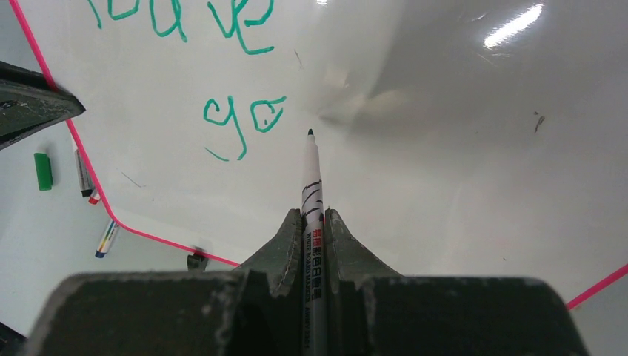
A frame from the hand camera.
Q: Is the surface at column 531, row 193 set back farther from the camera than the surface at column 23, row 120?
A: No
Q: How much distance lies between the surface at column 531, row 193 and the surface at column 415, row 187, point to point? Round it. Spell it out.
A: Seven centimetres
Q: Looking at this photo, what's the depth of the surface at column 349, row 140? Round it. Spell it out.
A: Twenty centimetres
